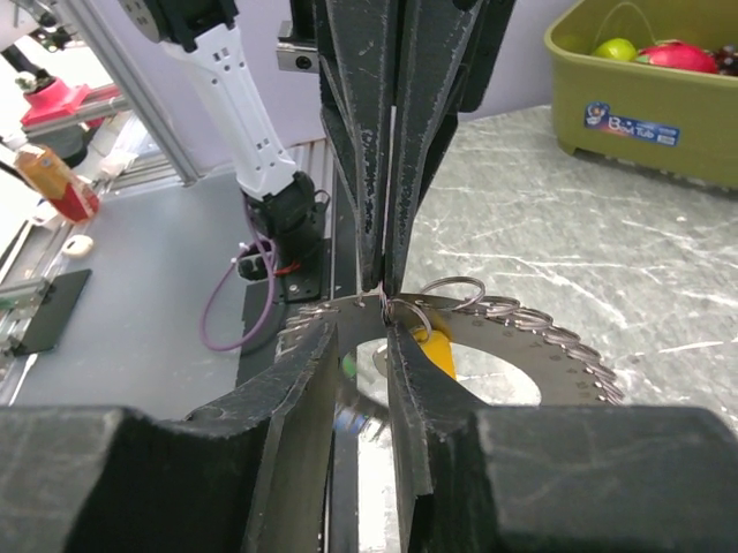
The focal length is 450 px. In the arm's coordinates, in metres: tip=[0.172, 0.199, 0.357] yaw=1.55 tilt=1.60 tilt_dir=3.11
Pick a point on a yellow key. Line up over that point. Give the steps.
Yellow key: at (436, 348)
Spot straight below the gripper: (457, 545)
Gap right in the picture ≈ 0.022 m (as if seen from straight overhead; perspective puts the point's pixel left of the landing spot)
Gap up in the picture ≈ 0.006 m
Picture right, in the arm's axes = (cos(yaw), sin(yaw)) = (cos(1.55), sin(1.55)) = (0.021, 1.000)
Picture up, in the arm's axes = (-sin(yaw), cos(yaw)) = (-1.000, 0.021)
Move = gap right × picture right + gap up × picture up = 0.022 × (0.021, 1.000) + 0.006 × (-1.000, 0.021) = (-0.006, 0.022) m
Target = tip + move = (0.172, 0.199) + (-0.006, 0.022) = (0.166, 0.221) m
Distance to move = √((-0.006)² + 0.022²) = 0.023 m
Lined up before the move (within 0.02 m)? 0.023 ≥ 0.02, so no
